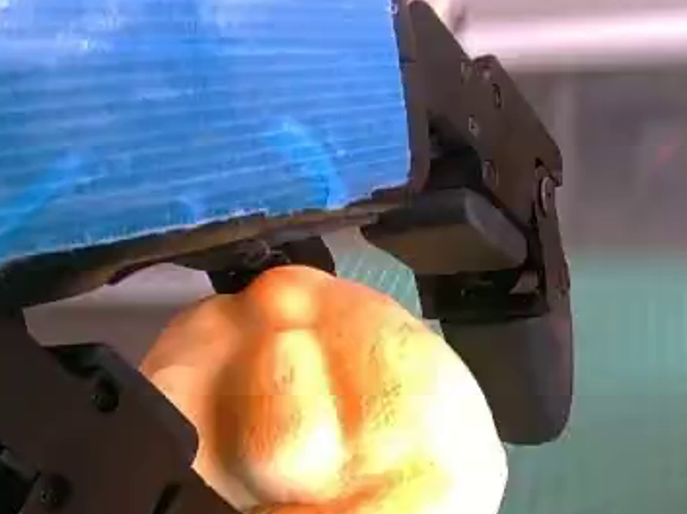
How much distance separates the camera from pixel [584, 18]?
I'd say 987 millimetres.
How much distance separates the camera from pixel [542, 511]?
I'd say 303 millimetres.
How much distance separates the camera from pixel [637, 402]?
I'd say 351 millimetres.
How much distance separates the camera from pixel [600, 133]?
I'd say 1316 millimetres.
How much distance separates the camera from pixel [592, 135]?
I'd say 1320 millimetres.
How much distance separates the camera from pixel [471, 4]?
I'd say 1008 millimetres.
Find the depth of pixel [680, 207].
1337 millimetres or so.
